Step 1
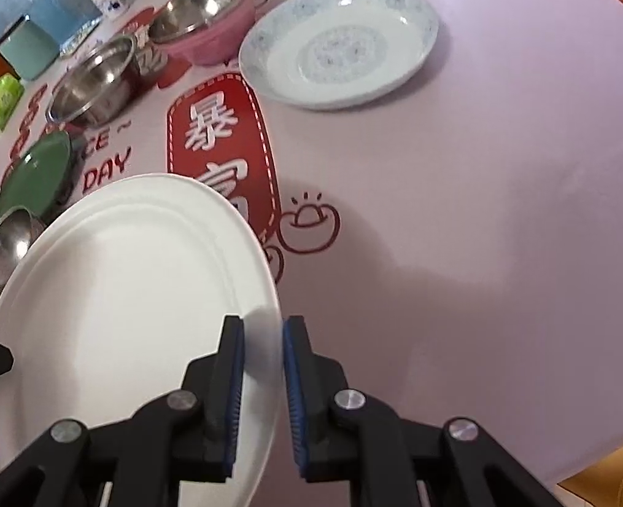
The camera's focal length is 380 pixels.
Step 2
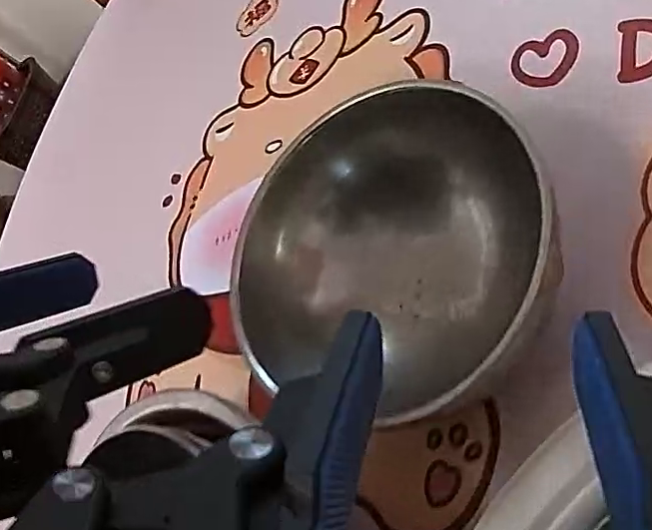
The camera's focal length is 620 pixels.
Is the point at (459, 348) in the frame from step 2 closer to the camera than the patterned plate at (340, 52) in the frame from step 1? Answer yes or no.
Yes
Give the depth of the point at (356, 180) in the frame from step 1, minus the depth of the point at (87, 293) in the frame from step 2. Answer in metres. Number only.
0.040
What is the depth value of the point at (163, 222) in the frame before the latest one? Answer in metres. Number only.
0.172
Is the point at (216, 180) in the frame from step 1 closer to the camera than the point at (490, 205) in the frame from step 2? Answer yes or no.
No
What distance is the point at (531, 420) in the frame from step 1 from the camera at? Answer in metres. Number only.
0.163
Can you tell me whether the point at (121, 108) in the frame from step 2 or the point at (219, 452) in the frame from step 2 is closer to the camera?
point at (219, 452) in the frame from step 2
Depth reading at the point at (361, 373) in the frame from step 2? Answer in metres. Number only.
0.108
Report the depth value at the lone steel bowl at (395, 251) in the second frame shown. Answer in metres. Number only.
0.204
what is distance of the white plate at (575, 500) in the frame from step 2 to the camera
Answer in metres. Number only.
0.155
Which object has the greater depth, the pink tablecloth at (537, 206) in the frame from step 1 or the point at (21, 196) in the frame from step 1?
point at (21, 196) in the frame from step 1
